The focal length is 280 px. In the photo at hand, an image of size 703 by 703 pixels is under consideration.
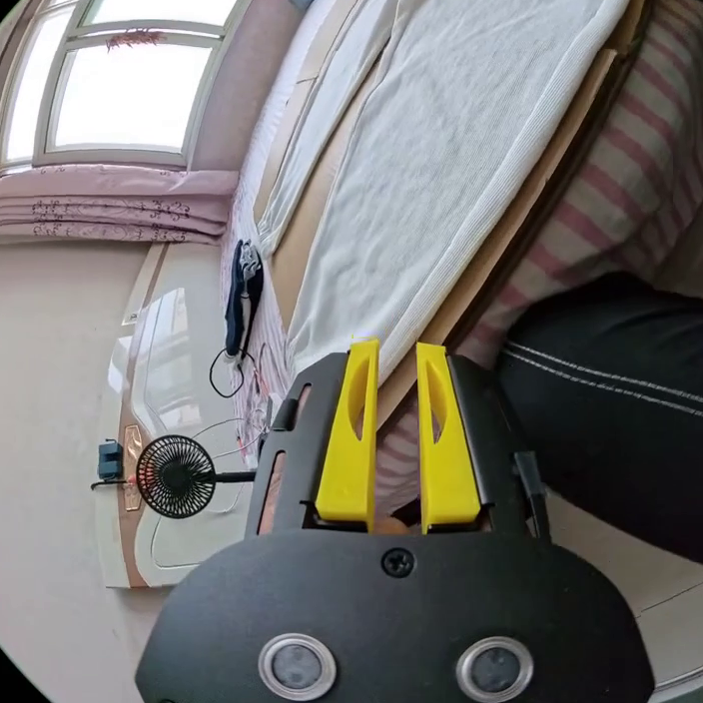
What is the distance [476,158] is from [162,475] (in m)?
0.82

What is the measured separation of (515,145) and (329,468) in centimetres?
21.8

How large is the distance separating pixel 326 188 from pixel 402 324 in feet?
1.01

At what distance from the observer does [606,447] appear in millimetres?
113

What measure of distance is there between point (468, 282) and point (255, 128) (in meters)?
2.23

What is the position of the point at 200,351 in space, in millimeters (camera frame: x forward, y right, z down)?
(1305, -754, 0)

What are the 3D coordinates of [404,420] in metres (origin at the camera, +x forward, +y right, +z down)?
(0.275, 0.053, 0.070)

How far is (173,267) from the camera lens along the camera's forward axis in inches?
67.83

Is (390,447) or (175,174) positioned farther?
(175,174)

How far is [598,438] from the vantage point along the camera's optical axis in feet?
0.39

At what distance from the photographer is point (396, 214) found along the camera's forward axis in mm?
254

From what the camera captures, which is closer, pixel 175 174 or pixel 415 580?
pixel 415 580

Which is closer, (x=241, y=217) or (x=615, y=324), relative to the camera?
(x=615, y=324)

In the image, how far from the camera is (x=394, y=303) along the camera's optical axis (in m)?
0.26

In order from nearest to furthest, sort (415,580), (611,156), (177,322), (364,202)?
(415,580) < (611,156) < (364,202) < (177,322)

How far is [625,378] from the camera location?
105 millimetres

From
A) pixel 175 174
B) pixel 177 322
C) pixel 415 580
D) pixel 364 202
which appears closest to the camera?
pixel 415 580

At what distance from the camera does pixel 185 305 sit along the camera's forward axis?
1.50 m

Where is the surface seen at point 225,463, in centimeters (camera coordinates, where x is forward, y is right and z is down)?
(90.0, -45.0, 38.9)

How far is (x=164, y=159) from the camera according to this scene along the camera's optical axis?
1661 mm

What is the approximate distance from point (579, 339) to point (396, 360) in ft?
0.51

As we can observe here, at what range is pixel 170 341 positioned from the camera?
4.263ft

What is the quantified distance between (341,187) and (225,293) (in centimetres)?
135.9
